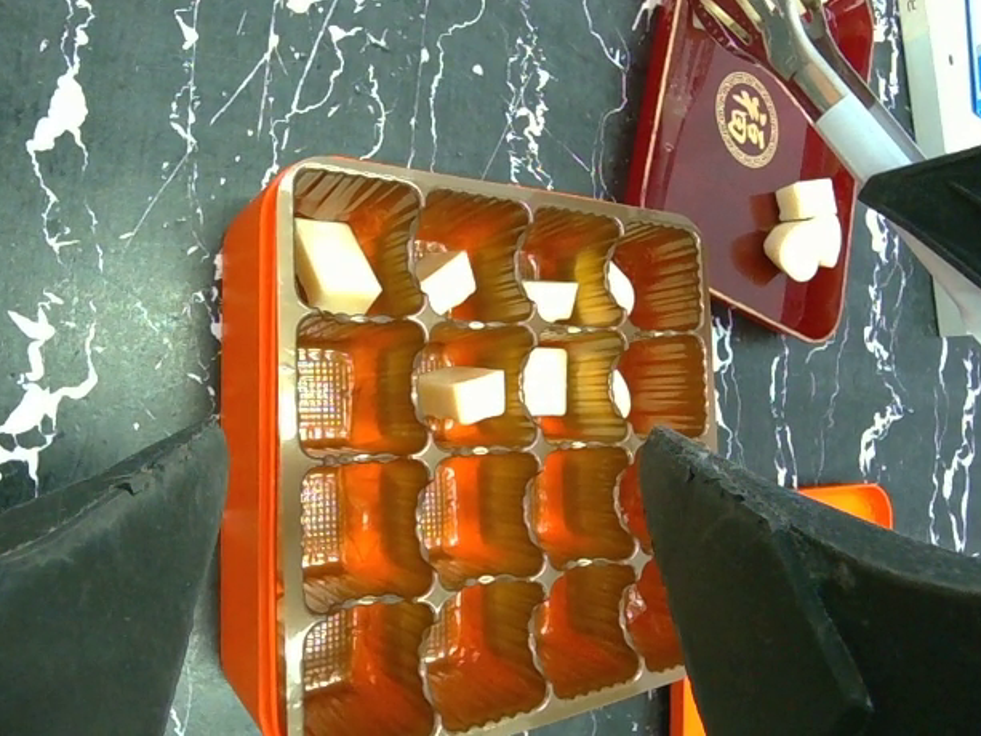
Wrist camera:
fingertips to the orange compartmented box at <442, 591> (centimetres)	8.1
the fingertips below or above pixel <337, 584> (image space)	above
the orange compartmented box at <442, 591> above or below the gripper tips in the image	below
